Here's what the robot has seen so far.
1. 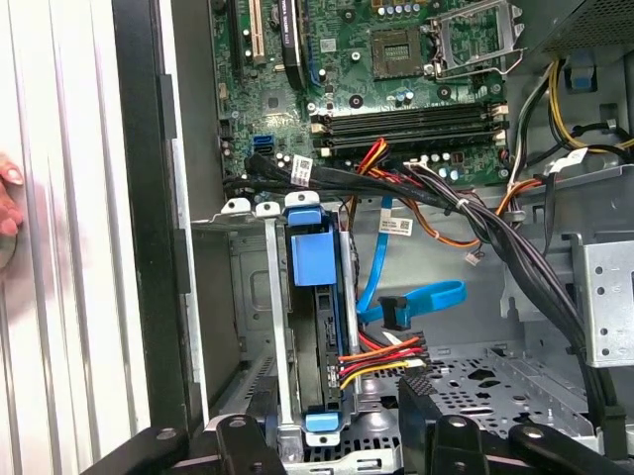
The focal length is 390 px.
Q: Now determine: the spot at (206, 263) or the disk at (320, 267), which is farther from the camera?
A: The spot at (206, 263)
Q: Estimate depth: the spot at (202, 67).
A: 30.7 centimeters
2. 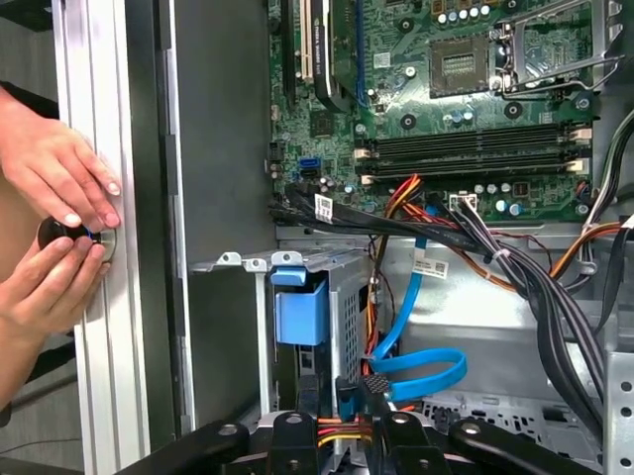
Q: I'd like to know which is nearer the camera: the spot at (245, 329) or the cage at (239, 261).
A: The cage at (239, 261)
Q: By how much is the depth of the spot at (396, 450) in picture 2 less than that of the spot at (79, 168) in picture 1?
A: 27.3 centimeters
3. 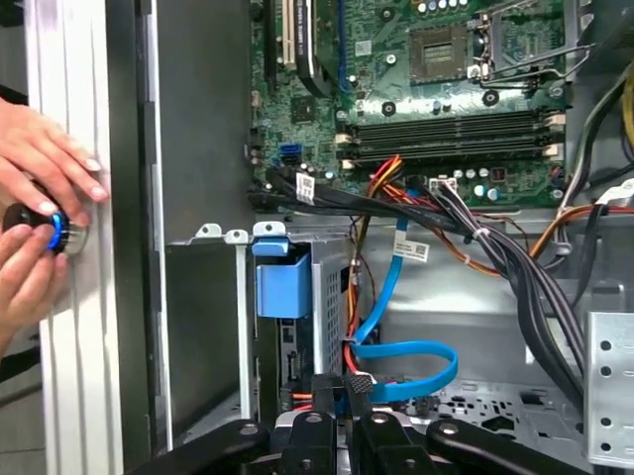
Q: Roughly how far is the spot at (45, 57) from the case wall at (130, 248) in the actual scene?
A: 38.3 centimeters
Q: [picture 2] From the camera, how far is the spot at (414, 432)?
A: 10.9 centimeters
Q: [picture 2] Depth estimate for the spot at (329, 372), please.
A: 20.7 centimeters
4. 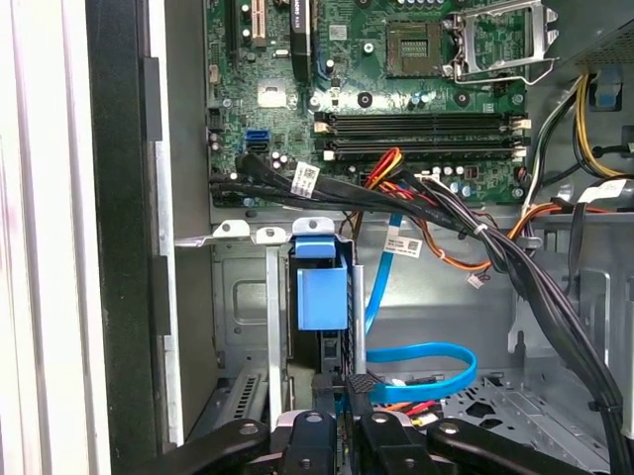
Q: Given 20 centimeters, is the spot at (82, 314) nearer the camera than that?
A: Nope
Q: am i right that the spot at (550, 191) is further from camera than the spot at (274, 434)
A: Yep
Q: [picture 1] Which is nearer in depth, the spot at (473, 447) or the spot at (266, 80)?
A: The spot at (473, 447)
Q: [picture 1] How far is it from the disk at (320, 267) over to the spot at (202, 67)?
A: 20.6 centimeters
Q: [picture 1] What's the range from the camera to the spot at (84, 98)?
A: 36.7 centimeters
